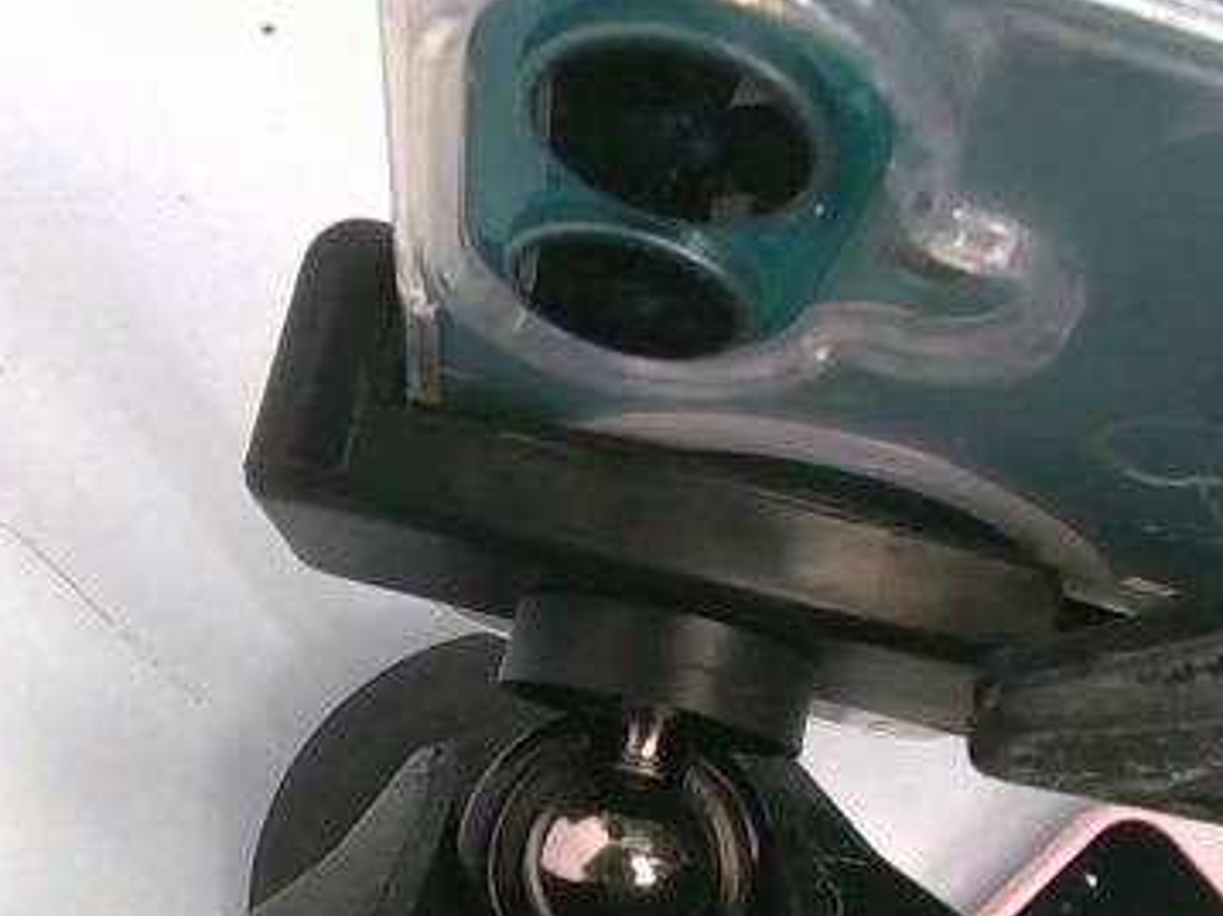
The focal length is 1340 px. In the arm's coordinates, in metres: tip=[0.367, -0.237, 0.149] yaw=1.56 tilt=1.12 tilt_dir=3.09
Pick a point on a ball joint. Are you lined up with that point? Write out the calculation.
Ball joint: at (606, 856)
Where the gripper would land if lowered vertically: (616, 743)
Gap right in the picture ≈ -0.004 m
Gap up in the picture ≈ -0.014 m
Picture right, in the arm's axes = (cos(yaw), sin(yaw)) = (cos(1.56), sin(1.56)) = (0.011, 1.000)
Picture up, in the arm's axes = (-sin(yaw), cos(yaw)) = (-1.000, 0.011)
Move = gap right · picture right + gap up · picture up = -0.004 · (0.011, 1.000) + (-0.014) · (-1.000, 0.011) = (0.014, -0.004) m
Goal = tip + move = (0.367, -0.237) + (0.014, -0.004) = (0.381, -0.241) m
Distance to move = √(0.014² + (-0.004)²) = 0.015 m
Lined up (within 0.02 m)? 0.015 < 0.02, so yes
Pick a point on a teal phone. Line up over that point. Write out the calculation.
Teal phone: at (1067, 199)
Where the gripper would land if lowered vertically: (616, 743)
Gap right in the picture ≈ 0.020 m
Gap up in the picture ≈ 0.021 m
Picture right, in the arm's axes = (cos(yaw), sin(yaw)) = (cos(1.56), sin(1.56)) = (0.011, 1.000)
Picture up, in the arm's axes = (-sin(yaw), cos(yaw)) = (-1.000, 0.011)
Move = gap right · picture right + gap up · picture up = 0.020 · (0.011, 1.000) + 0.021 · (-1.000, 0.011) = (-0.021, 0.020) m
Goal = tip + move = (0.367, -0.237) + (-0.021, 0.020) = (0.346, -0.217) m
Distance to move = √((-0.021)² + 0.020²) = 0.029 m
Already lined up (within 0.02 m)? 0.029 ≥ 0.02, so no
